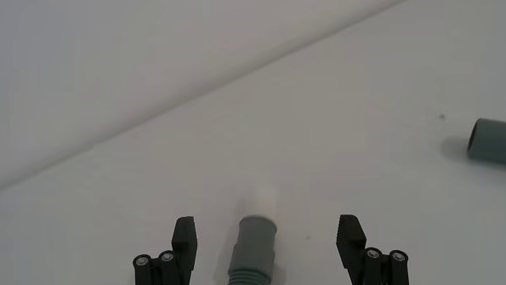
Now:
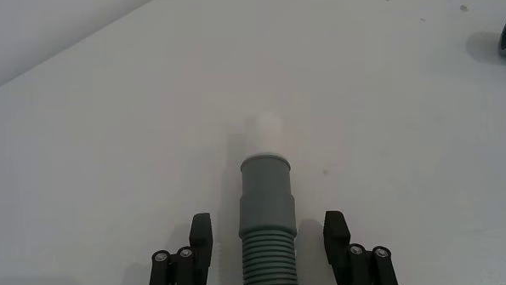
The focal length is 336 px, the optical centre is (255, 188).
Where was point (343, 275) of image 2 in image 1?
on the gripper
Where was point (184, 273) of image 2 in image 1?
on the gripper
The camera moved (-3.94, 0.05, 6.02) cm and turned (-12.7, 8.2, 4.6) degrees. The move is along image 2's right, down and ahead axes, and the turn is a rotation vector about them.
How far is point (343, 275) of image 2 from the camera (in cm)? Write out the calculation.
Same point in image 1: it moves with the camera, so can't triangulate
Estimated depth ≈ 14.0 cm
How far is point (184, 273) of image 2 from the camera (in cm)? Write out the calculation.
Same point in image 1: it moves with the camera, so can't triangulate
Estimated depth ≈ 12.6 cm
